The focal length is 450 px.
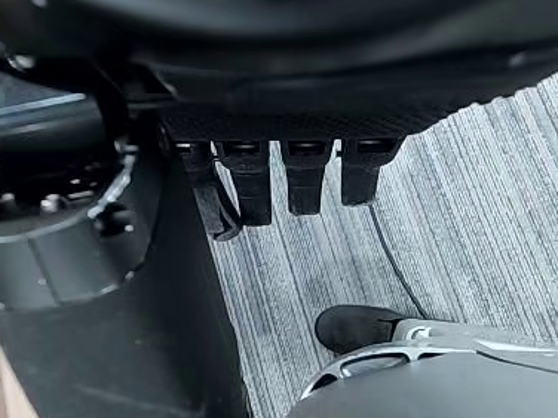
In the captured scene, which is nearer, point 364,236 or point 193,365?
point 193,365

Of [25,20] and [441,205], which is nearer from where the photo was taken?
[25,20]

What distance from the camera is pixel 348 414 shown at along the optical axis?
0.10 meters

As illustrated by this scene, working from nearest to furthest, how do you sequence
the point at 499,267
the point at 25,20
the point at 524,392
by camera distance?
the point at 25,20
the point at 524,392
the point at 499,267

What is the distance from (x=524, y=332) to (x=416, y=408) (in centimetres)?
48.9

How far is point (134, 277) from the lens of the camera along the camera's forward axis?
0.06 meters

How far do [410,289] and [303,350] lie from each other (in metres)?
0.15

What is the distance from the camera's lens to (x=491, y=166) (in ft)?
1.83

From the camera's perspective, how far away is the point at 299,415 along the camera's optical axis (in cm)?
11.8

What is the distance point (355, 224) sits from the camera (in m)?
0.58

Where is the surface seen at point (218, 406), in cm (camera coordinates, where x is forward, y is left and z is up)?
(7.5, 1.1, -3.5)

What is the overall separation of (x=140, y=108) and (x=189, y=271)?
2.4cm

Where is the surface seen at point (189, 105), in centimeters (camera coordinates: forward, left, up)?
(6.1, 1.2, 1.4)

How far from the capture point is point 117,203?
0.182 ft

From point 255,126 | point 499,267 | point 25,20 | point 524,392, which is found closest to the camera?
point 25,20

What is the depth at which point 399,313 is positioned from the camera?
545mm

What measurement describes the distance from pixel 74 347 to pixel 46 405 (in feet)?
0.04

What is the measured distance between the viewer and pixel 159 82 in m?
0.06

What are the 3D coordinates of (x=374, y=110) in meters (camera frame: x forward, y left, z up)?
(0.066, -0.013, 0.014)

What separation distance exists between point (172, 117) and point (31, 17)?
22 mm

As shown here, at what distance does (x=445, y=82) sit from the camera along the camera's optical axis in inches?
2.28

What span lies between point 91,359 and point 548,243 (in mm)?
571
